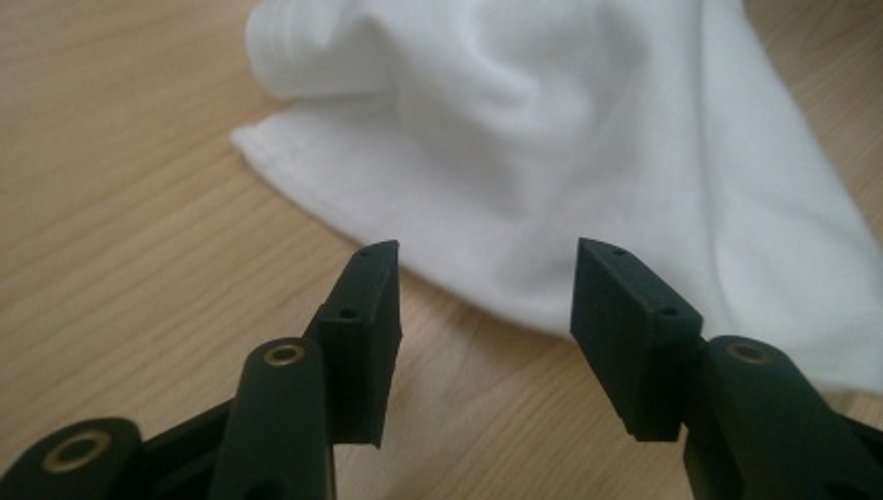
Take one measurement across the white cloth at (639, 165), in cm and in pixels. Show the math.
True span ≈ 22.3 cm
Opposite edges: (272, 92), (854, 208)
Span in pixels = sqrt((854 - 272)^2 + (208 - 92)^2) = 593 px
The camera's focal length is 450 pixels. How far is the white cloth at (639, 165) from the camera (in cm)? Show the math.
Depth = focal length * true span / span in pixels = 450 * 22.3 / 593 = 16.9 cm
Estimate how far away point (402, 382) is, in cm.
12.9
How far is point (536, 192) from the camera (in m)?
0.161
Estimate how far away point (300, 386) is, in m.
0.061
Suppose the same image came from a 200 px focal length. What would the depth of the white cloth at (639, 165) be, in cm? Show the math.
Depth = focal length * true span / span in pixels = 200 * 22.3 / 593 = 7.5 cm
